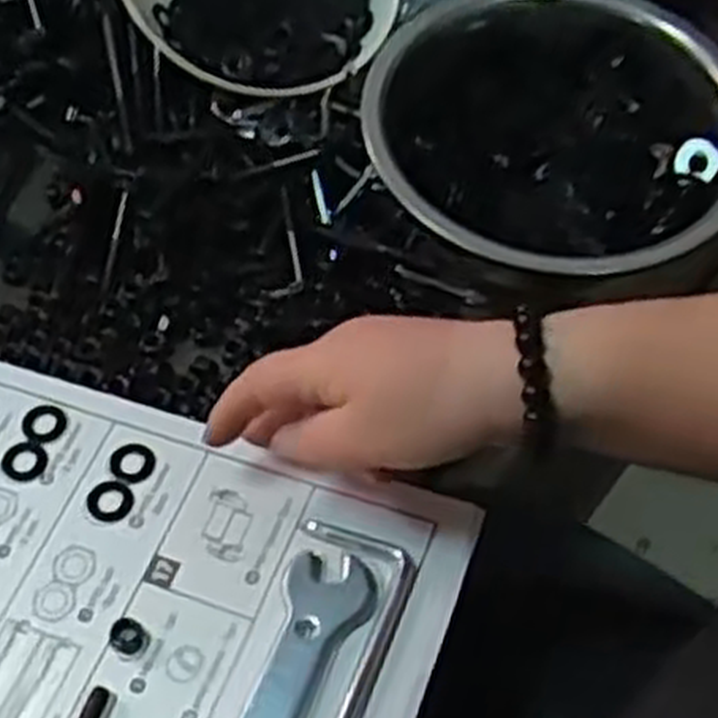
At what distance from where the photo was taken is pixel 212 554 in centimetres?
46.5

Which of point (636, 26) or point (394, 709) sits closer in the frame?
point (394, 709)

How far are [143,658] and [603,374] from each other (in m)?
0.204

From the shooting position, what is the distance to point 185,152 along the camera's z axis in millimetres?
581

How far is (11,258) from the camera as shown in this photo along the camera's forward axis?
574mm

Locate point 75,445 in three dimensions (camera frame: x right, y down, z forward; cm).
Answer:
(-12.3, 3.8, 49.8)

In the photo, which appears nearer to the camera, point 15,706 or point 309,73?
point 15,706

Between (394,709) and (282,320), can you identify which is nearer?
(394,709)

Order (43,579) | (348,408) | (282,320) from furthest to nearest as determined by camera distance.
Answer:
(282,320) > (43,579) > (348,408)

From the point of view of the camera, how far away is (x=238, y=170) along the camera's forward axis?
1.904ft

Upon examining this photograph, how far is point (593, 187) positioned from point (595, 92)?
0.062 metres

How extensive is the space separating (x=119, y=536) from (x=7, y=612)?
5.3 centimetres

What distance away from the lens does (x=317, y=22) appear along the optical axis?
0.584 m

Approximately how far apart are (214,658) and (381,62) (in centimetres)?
29.3

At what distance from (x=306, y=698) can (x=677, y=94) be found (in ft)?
1.153

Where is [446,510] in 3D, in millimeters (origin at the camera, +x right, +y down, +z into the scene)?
(36, 63, 474)

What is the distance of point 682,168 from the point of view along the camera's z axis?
1.792 ft

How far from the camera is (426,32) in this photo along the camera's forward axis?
582 mm

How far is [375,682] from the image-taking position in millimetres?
431

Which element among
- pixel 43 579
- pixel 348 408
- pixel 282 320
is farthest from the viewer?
pixel 282 320

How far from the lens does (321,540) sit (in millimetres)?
464

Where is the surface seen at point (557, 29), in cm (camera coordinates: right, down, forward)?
(9.9, -16.4, 59.2)

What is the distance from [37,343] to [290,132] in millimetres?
165
